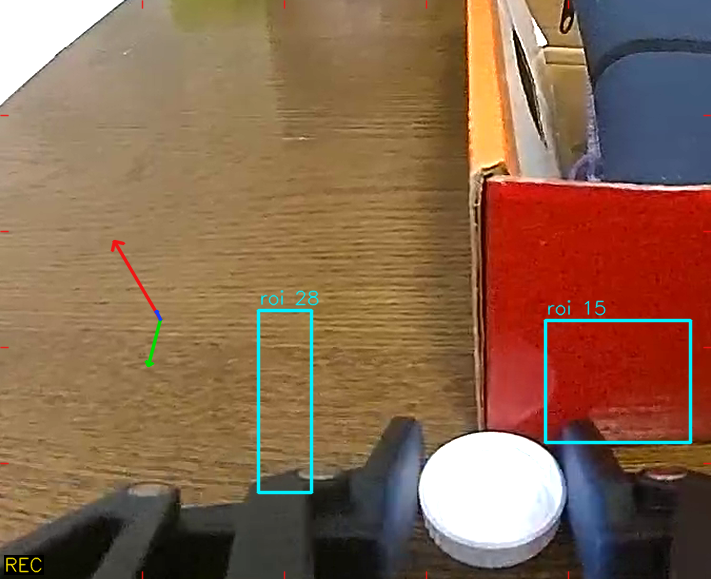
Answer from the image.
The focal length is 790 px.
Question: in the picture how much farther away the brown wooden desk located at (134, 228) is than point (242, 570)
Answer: approx. 18.3 centimeters

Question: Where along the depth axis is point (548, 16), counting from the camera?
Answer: approx. 32.5 centimeters

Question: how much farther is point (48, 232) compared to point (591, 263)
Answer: approx. 13.1 centimeters

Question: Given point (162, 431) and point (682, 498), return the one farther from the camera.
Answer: point (162, 431)

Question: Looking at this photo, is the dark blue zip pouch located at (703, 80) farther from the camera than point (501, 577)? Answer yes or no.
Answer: yes

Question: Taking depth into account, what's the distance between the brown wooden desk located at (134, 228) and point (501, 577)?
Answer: approx. 17.3 centimeters

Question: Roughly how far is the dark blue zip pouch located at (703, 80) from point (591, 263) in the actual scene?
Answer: approx. 7.9 centimeters

